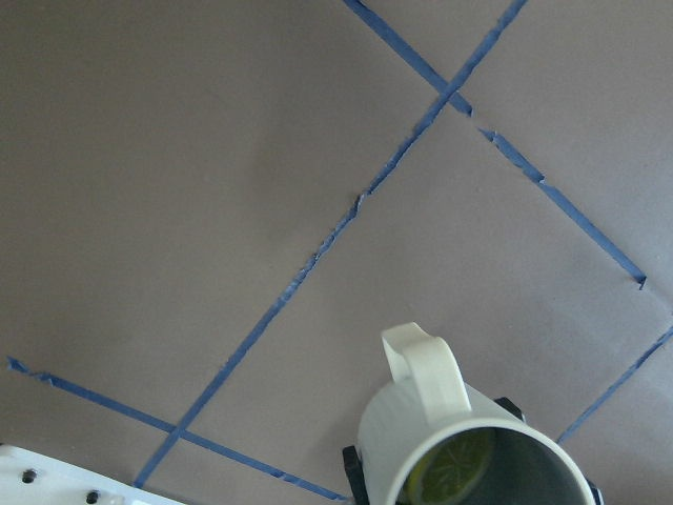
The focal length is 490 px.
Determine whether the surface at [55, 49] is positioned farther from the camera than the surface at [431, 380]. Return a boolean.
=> True
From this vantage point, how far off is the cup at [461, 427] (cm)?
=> 20.2
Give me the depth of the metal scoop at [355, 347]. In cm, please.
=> Not found.
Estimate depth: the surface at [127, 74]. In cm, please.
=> 34.4
